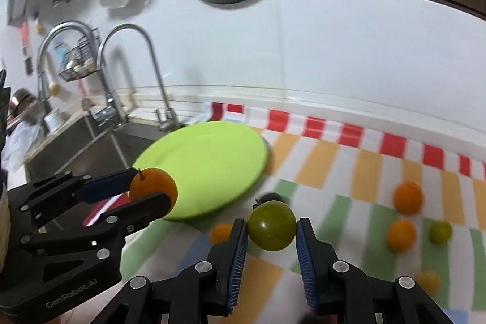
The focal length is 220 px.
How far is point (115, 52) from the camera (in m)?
0.518
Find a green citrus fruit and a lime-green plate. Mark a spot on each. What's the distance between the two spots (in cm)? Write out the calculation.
Green citrus fruit: at (271, 223), depth: about 11.2 cm
Lime-green plate: at (214, 161), depth: about 33.6 cm
Difference across the image: about 9.4 cm
Depth difference = 33.6 - 11.2 = 22.4 cm
Distance = sqrt(difference across the image^2 + depth difference^2) = sqrt(9.4^2 + 22.4^2) = 24.3 cm
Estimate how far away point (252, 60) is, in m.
0.382
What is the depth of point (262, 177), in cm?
30.7
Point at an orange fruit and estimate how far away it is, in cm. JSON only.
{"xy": [407, 197], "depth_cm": 22.3}
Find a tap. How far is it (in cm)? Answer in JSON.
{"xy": [170, 124], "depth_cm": 42.7}
